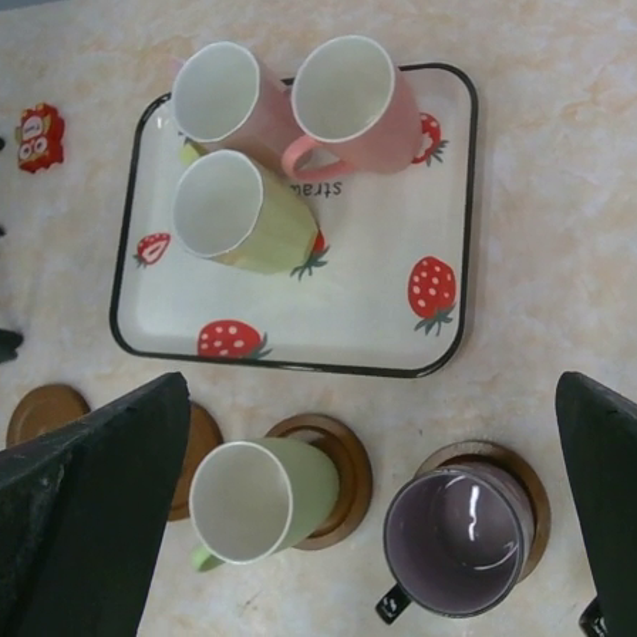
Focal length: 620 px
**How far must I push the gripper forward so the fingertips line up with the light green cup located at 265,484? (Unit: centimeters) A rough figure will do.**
11 cm

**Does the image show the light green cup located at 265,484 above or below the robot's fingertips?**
Below

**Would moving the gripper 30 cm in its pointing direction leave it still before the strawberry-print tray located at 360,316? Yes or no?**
No

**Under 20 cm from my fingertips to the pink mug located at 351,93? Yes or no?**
No

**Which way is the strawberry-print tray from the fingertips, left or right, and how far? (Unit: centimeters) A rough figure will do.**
Left 2 cm

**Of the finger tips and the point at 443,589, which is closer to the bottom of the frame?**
The point at 443,589

